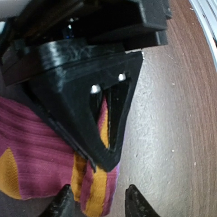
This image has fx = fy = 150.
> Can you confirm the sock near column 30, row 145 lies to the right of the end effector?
No.
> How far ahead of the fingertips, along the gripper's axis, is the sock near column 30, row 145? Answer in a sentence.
In the pointing direction, the distance still to close between the jaws and the sock near column 30, row 145 is 3.0 cm.
